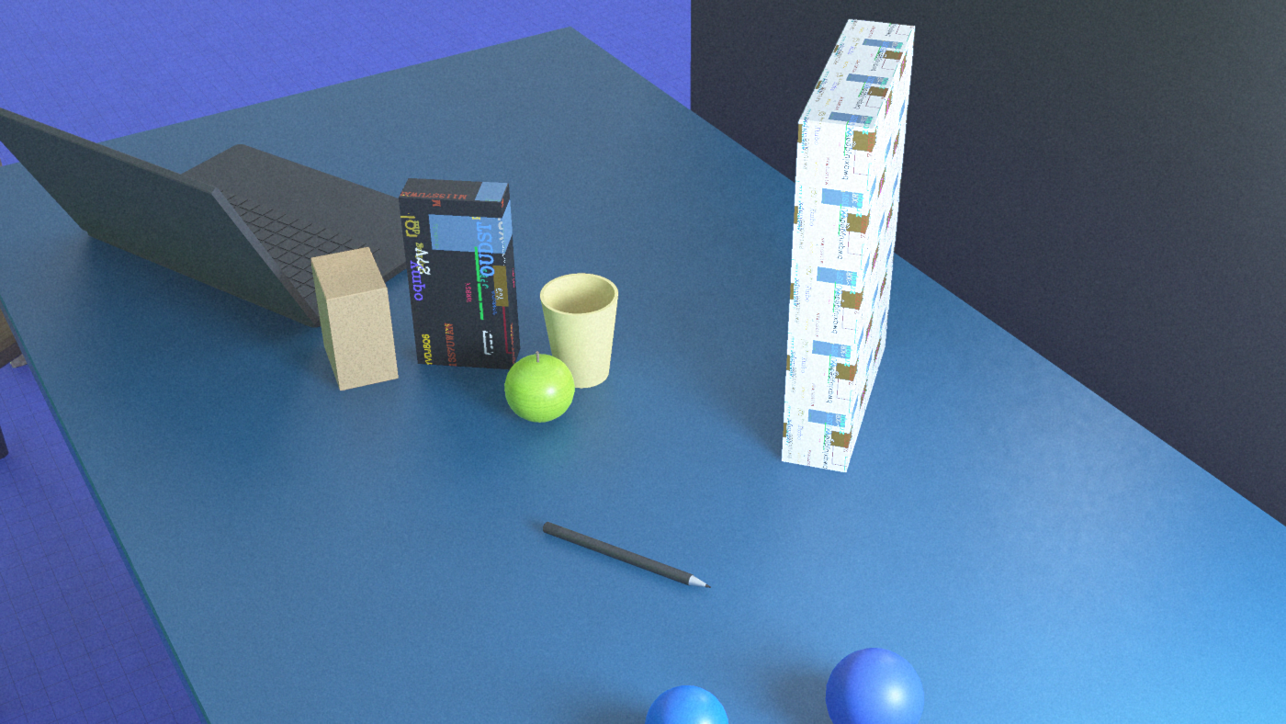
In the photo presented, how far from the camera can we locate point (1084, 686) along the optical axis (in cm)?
111.9

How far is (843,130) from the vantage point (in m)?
1.14

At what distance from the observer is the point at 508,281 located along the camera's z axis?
1399mm

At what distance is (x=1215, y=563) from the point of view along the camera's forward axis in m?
1.22

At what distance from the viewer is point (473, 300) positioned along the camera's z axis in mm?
1408

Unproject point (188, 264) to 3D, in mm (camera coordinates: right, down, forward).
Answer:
(-452, -97, 1552)

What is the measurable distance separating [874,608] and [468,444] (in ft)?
1.27

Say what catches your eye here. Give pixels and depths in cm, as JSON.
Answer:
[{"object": "box", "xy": [844, 240], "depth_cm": 119.3}]

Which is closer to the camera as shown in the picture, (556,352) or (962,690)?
(962,690)

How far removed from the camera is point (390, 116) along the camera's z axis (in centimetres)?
188.3

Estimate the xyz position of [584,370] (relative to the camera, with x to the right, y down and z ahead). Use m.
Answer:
(-0.053, 0.008, 1.410)

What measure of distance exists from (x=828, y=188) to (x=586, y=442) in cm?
33.1

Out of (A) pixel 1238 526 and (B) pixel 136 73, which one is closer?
(A) pixel 1238 526

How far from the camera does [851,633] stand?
3.824 ft

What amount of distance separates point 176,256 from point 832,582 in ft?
2.47

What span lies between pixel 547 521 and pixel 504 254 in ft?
0.82

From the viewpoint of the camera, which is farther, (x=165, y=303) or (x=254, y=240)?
(x=165, y=303)

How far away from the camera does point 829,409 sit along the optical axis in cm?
128.7
